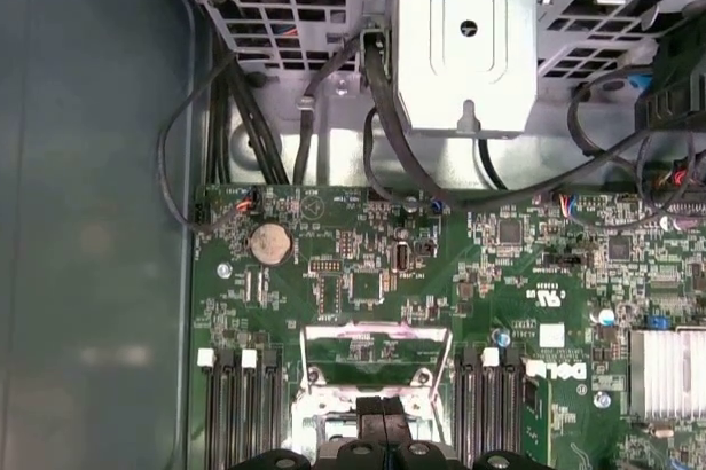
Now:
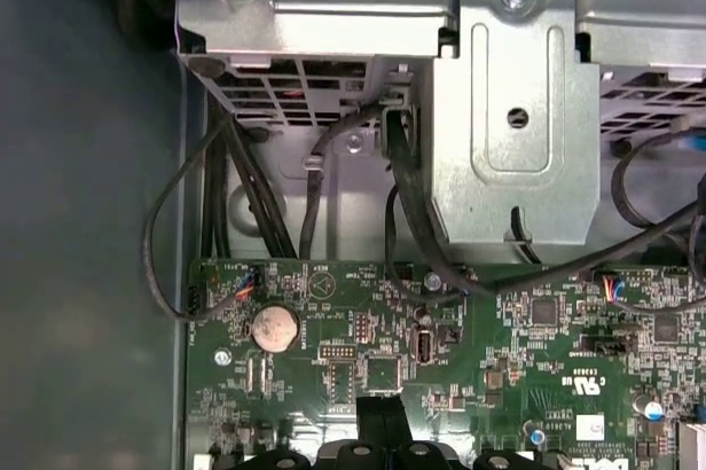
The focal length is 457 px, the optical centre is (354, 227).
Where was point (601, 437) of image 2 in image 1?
[561, 344]
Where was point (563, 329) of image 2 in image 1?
[527, 247]
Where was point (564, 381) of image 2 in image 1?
[528, 293]
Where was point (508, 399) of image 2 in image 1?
[478, 309]
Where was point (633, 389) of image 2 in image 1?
[590, 301]
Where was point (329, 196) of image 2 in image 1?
[320, 135]
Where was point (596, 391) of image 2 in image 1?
[557, 303]
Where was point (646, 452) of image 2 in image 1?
[602, 356]
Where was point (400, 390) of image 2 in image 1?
[382, 300]
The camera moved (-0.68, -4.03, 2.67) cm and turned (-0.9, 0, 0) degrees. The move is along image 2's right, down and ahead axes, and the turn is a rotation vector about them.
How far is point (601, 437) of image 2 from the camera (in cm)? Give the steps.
In image 1: (561, 344)
Lens distortion: small
With the camera's turn undone = (561, 344) rotated by (0.9, 0, 0) degrees = (560, 336)
Shift in y = 336 - 437 = -101 px
Pixels from centre = 336 - 227 = 109 px
Depth = (focal length · move down - pixels from centre · move ahead) / shift = (457 · (-4.03) - 109 · 2.67) / (-101) = (-1841.71 - 291.03) / (-101) = -2132.74 / (-101) = 21.1 cm
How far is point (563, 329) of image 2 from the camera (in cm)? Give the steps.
In image 1: (527, 247)
Lens distortion: small
With the camera's turn undone = (527, 247) rotated by (0.9, 0, 0) degrees = (527, 240)
Shift in y = 240 - 329 = -89 px
Pixels from centre = 240 - 227 = 13 px
Depth = (focal length · move down - pixels from centre · move ahead) / shift = (457 · (-4.03) - 13 · 2.67) / (-89) = (-1841.71 - 34.71) / (-89) = -1876.42 / (-89) = 21.1 cm
